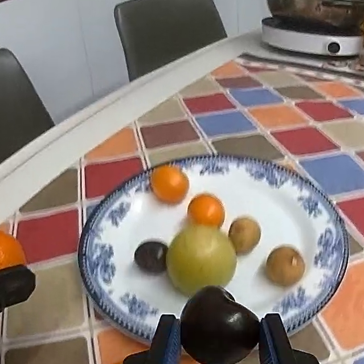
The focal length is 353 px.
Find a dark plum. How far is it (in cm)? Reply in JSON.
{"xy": [219, 326], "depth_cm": 12.0}
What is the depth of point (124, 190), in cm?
32.7
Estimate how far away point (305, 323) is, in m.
0.217
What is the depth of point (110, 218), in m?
0.301
